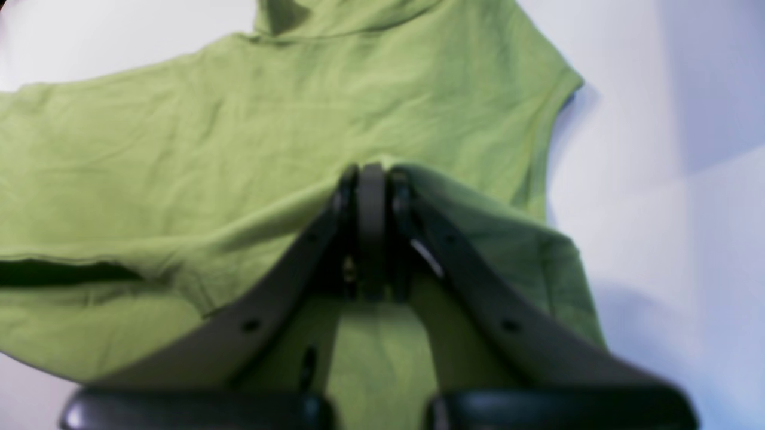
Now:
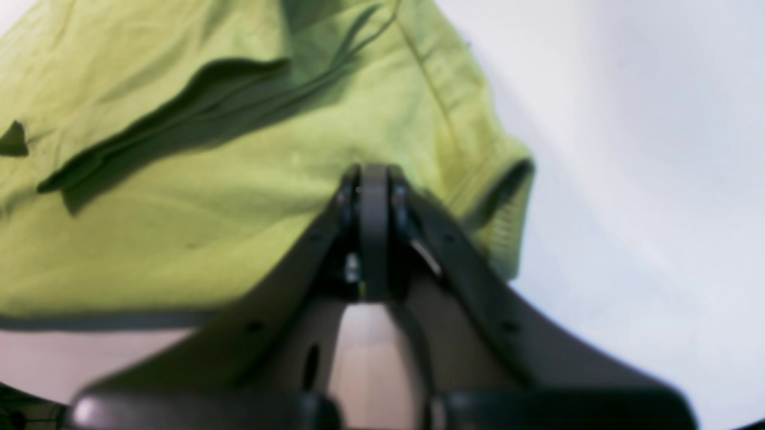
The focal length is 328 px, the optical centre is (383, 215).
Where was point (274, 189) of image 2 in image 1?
out of view
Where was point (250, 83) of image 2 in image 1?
out of view
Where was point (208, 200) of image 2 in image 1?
out of view
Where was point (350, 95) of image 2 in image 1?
out of view
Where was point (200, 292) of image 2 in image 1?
out of view
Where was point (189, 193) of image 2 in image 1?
out of view
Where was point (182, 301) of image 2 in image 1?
out of view
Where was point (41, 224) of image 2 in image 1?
out of view
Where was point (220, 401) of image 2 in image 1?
on the gripper
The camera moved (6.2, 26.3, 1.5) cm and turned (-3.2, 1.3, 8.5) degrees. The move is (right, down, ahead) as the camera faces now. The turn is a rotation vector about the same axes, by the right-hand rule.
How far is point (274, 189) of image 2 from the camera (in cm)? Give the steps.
In image 1: out of view, so can't triangulate
Depth: about 14.1 cm
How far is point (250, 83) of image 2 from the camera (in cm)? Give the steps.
In image 1: out of view, so can't triangulate
Depth: about 14.8 cm
